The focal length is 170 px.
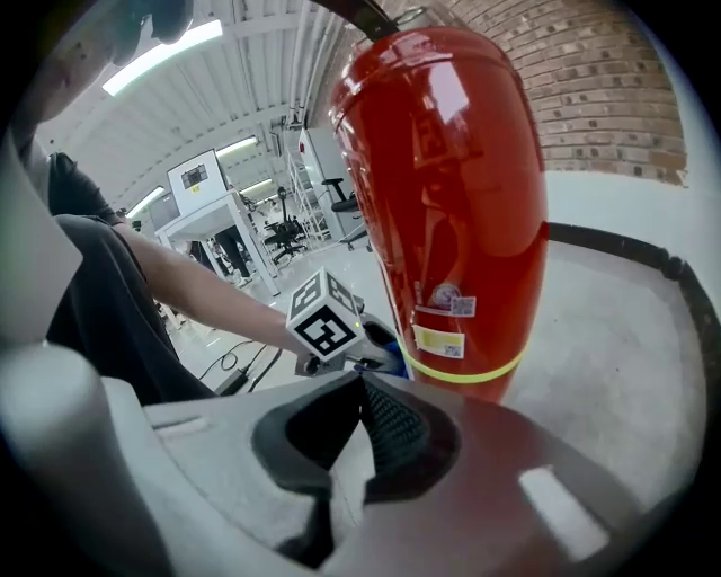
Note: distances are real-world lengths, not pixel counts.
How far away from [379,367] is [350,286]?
0.65m

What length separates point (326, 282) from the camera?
18.4cm

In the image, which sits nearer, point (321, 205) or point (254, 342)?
point (254, 342)

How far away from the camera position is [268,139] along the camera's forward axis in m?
2.97

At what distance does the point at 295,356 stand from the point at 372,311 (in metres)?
0.30

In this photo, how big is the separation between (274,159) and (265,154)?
31.5 cm

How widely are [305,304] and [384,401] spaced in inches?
4.91

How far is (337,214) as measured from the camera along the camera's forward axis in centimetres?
196.2

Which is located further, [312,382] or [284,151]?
[284,151]

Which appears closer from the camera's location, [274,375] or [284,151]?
[274,375]

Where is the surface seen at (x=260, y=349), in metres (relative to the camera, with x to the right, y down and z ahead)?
(-0.383, 0.237, 0.566)

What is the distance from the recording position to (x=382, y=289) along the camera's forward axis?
0.73m

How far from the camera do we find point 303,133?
5.091 feet

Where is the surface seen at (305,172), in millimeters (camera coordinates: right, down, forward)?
(-1062, -2151, 2766)

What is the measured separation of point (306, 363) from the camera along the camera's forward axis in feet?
0.78

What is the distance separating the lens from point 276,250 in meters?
2.89

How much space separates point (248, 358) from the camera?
549 millimetres

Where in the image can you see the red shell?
(450, 204)
